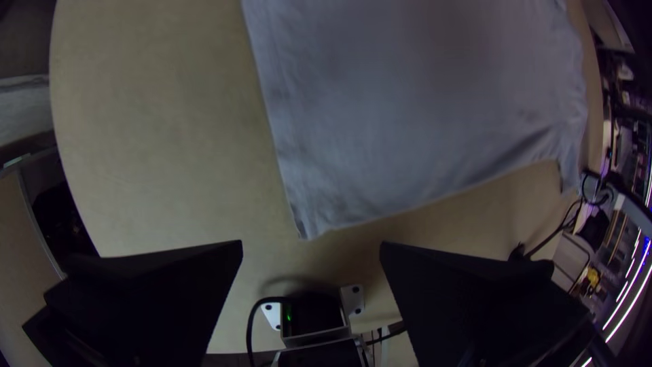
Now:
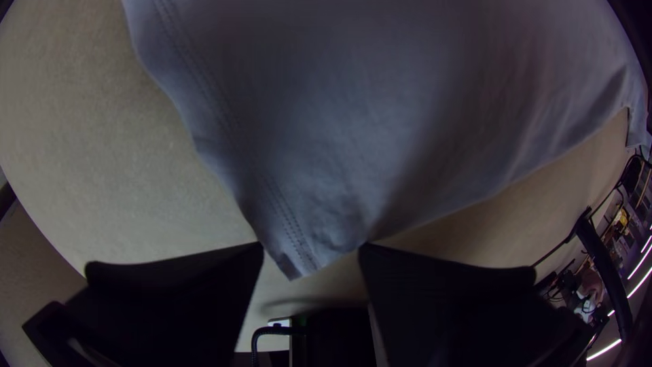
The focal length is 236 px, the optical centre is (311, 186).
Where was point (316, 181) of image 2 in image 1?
[325, 183]
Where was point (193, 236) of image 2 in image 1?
[246, 209]
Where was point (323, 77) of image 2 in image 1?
[337, 138]
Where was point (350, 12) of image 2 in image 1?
[351, 115]
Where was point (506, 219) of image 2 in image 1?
[432, 232]
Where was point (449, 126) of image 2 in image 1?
[387, 166]
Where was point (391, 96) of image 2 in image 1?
[361, 150]
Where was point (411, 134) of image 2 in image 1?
[369, 168]
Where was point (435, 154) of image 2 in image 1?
[379, 179]
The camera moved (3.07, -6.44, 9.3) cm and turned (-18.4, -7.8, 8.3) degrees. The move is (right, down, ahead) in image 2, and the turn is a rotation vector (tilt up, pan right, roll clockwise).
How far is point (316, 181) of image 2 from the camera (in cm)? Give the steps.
Match in image 1: (325, 183)
Lens distortion: small
Without the rotation = (325, 183) rotated by (18.4, 7.8, -8.3) degrees = (353, 99)
Disparity in y = 99 - 181 = -82 px
Pixels from centre = 99 - 186 = -87 px
Depth = (focal length · move down - pixels from centre · move ahead) / disparity = (236 · (-6.44) - (-87) · 9.3) / (-82) = (-1519.84 - (-809.1)) / (-82) = -710.74 / (-82) = 8.7 cm
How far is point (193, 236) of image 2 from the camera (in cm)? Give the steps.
Match in image 1: (246, 209)
Lens distortion: too large to triangulate
Depth ≈ 10.9 cm
